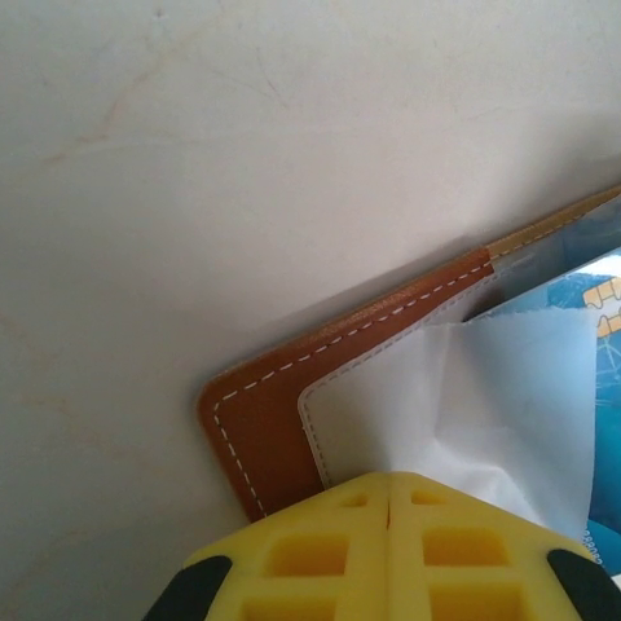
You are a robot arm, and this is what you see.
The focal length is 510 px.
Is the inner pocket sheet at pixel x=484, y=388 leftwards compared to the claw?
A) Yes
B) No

B

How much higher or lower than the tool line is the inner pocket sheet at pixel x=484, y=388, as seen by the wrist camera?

up 1.6 cm

